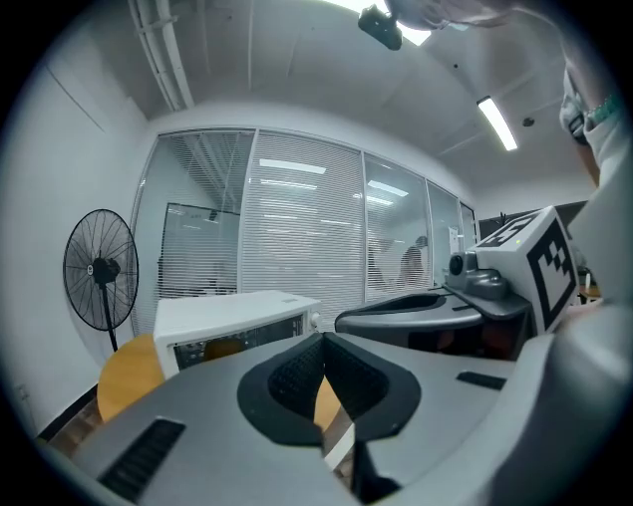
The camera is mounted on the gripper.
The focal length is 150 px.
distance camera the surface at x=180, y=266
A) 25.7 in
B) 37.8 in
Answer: B)
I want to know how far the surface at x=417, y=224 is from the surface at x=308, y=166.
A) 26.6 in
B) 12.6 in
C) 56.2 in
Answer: C)
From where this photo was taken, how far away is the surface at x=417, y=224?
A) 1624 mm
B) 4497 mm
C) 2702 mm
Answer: A)
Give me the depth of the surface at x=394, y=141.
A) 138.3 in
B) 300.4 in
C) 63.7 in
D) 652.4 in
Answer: C)
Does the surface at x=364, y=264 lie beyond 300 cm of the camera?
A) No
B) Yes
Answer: A)
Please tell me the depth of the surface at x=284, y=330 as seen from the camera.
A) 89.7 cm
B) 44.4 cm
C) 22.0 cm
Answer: B)
